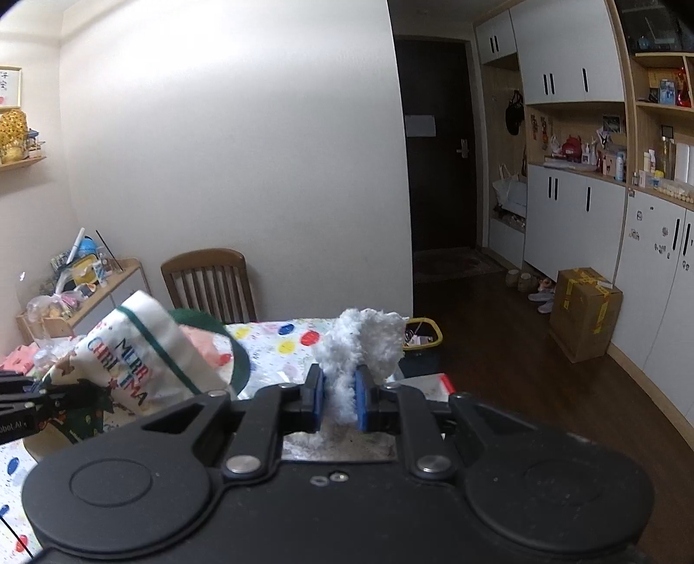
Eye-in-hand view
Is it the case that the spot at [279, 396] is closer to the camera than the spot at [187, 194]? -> yes
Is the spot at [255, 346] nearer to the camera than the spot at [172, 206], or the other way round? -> spot at [255, 346]
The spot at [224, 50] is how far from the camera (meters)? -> 0.99
